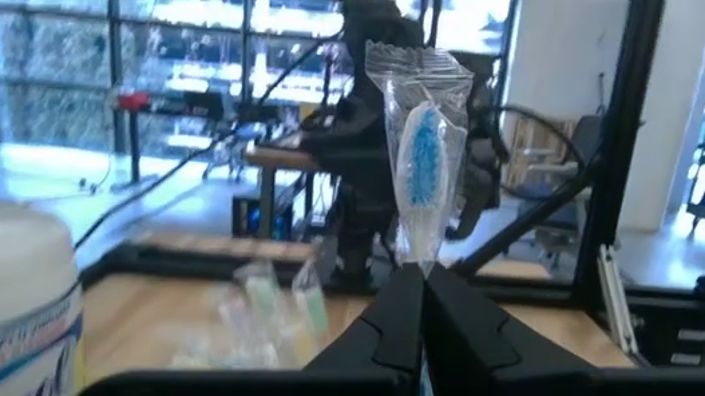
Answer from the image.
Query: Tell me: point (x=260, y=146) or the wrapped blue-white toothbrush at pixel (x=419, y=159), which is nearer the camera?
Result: The wrapped blue-white toothbrush at pixel (x=419, y=159) is nearer the lens.
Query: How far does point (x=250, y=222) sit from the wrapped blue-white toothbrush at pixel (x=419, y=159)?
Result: roughly 8.0 feet
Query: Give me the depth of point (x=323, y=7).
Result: About 14.1 feet.
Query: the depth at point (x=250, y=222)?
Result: Roughly 8.2 feet.
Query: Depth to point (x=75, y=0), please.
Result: Depth: 14.8 feet.
